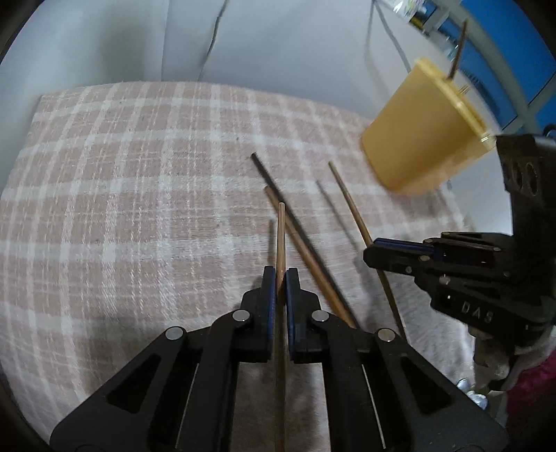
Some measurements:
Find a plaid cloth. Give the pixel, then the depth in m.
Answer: (139, 174), 0.129 m
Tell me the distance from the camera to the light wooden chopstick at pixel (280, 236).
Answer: Roughly 0.138 m.
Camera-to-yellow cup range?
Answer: Roughly 0.158 m.
